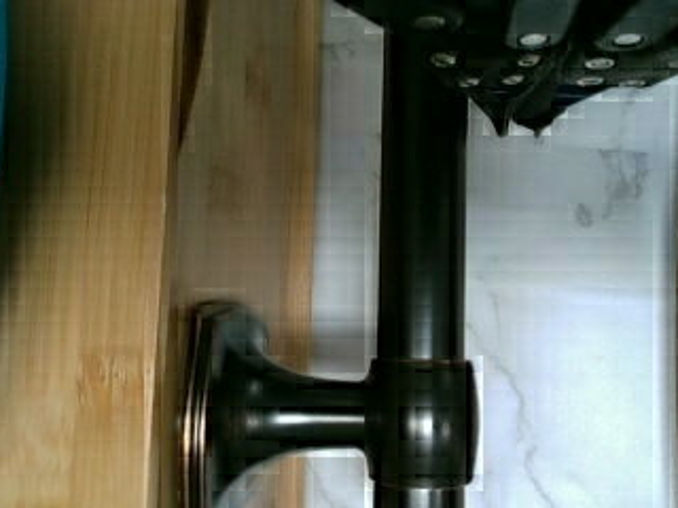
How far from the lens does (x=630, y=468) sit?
0.208 m

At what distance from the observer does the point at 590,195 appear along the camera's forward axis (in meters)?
0.219

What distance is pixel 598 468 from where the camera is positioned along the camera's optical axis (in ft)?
0.690

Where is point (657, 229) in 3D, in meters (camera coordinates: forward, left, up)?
(0.214, -0.107, 0.008)

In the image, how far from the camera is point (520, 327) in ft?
0.720

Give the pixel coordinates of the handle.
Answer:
(422, 263)

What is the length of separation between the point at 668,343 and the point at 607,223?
0.044 meters

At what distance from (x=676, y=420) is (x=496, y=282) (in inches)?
2.86

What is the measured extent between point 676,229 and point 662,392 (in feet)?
0.178

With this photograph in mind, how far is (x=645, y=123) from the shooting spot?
218 mm

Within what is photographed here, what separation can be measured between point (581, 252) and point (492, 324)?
0.039m

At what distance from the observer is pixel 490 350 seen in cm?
22.1

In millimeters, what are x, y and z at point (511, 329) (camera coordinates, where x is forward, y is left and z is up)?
(220, -59, -26)

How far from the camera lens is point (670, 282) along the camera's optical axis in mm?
211

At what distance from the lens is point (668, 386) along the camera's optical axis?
0.209 metres
